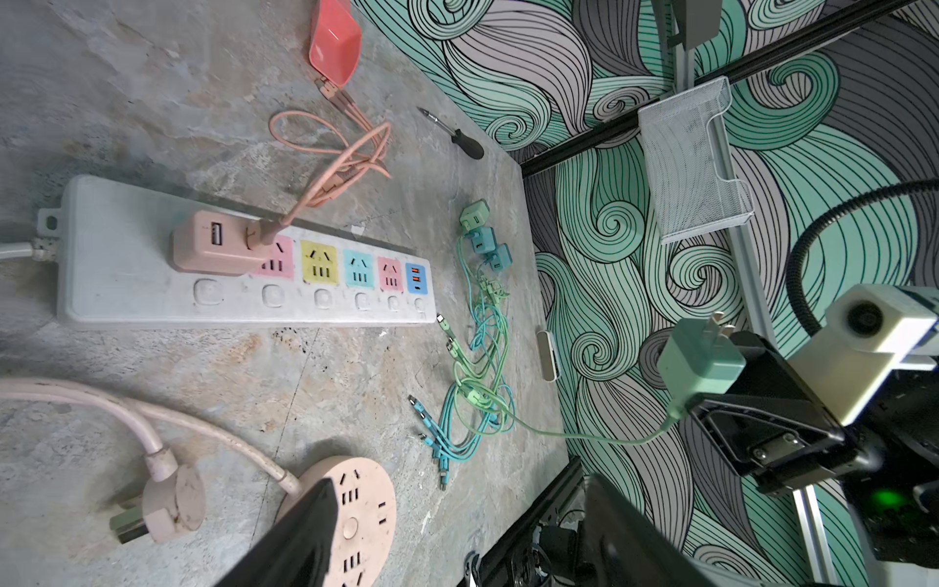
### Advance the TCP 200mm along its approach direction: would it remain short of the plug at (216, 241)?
nope

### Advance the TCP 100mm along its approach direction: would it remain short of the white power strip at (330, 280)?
yep

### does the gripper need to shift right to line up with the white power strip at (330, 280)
nope

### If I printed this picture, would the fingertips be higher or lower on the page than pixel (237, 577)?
higher

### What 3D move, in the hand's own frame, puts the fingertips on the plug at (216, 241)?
13.7cm left, 3.3cm up, 12.1cm forward

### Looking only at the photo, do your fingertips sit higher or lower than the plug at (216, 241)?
lower

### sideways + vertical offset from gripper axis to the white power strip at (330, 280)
11.5cm left, 2.9cm down

